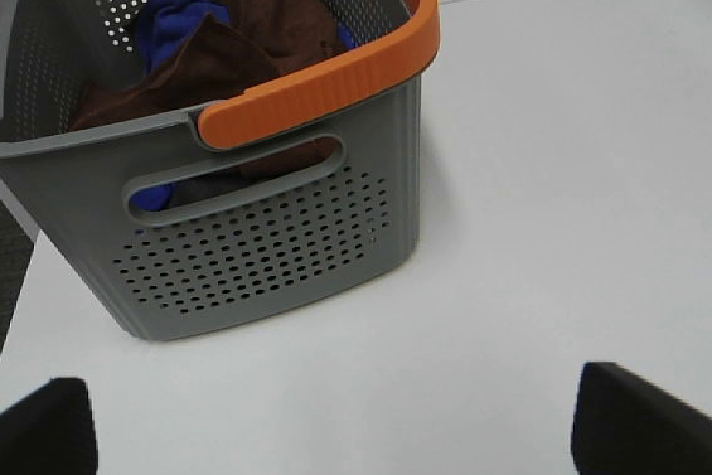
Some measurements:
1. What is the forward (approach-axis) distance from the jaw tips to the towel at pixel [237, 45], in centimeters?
Still 40.4 cm.
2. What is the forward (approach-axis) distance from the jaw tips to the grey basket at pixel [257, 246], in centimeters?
Still 25.5 cm.
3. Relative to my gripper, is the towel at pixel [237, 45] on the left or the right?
Left!
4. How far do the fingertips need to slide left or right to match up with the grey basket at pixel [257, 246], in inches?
That's 1.6 in to the left.
